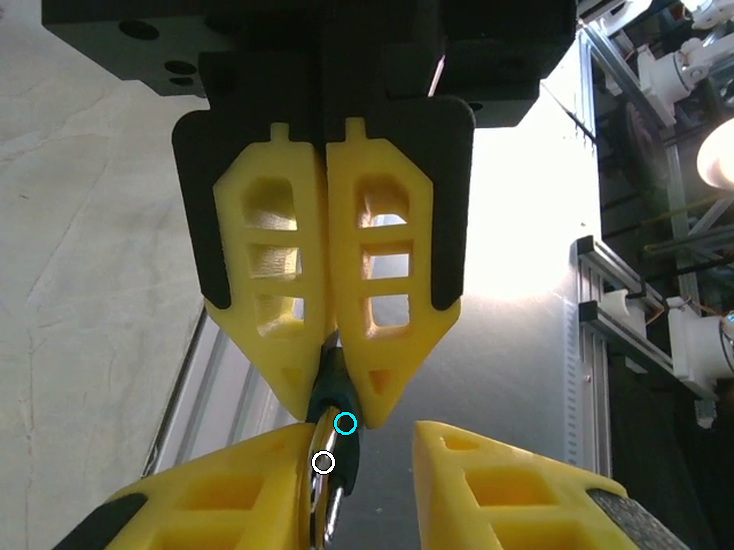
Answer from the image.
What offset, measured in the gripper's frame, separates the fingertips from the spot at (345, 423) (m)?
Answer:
Left: 0.004 meters; up: 0.006 meters; forward: 0.000 meters.
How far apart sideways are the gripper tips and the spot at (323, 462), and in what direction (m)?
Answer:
Left: 0.007 meters.
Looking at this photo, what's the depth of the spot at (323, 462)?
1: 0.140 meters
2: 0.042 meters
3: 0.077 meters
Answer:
3
